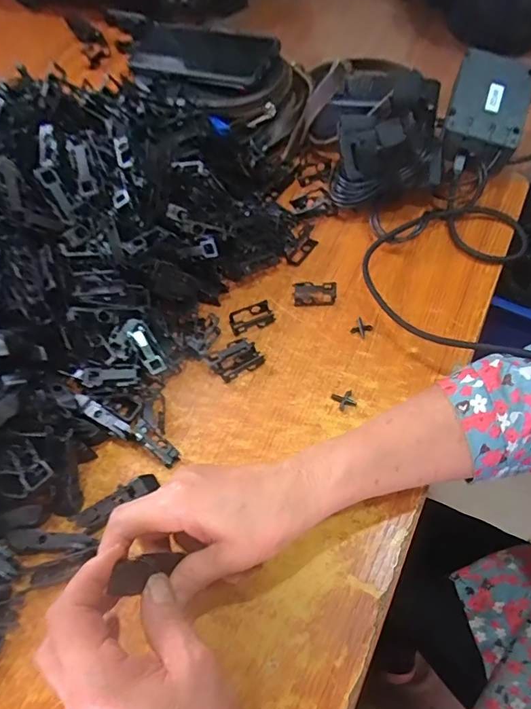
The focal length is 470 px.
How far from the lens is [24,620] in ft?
1.054

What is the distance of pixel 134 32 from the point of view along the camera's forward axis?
0.842 metres

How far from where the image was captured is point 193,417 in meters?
0.401

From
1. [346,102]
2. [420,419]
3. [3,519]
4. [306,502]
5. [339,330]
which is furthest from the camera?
[346,102]

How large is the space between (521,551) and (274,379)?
0.987 feet

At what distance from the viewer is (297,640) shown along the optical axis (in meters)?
0.274

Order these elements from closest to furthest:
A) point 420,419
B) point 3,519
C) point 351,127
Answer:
point 420,419 < point 3,519 < point 351,127

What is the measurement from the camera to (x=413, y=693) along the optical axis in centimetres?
64.8

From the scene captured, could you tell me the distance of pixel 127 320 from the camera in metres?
0.435

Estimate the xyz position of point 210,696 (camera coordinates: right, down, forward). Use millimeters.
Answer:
(-29, 170, 206)

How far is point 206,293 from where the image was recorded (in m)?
0.479

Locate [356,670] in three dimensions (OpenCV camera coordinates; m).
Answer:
(0.057, 0.201, 0.254)

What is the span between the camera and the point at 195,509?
0.872 feet

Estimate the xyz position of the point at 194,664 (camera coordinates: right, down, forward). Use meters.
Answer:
(-0.037, 0.159, 0.217)

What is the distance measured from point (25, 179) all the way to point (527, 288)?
80.8 cm

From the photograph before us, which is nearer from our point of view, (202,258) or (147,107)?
(202,258)

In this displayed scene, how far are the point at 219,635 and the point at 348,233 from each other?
0.385 m

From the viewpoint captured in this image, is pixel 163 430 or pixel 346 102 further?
pixel 346 102

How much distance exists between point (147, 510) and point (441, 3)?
83.5 centimetres

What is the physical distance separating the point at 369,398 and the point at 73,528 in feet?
0.813

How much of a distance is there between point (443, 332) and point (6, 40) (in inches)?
32.61

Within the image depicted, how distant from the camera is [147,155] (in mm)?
465
